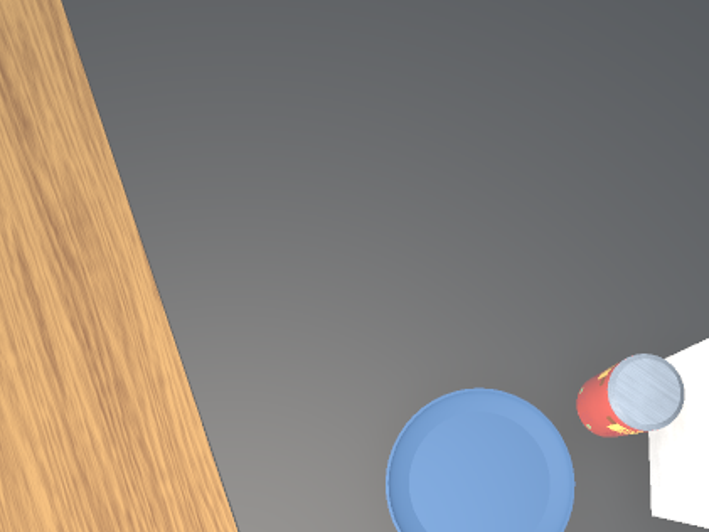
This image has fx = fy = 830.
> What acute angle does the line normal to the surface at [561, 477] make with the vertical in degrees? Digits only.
27
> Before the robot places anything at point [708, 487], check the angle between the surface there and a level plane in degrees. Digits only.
90
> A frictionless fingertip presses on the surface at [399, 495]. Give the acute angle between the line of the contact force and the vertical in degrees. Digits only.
26
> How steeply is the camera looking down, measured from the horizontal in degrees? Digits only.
75
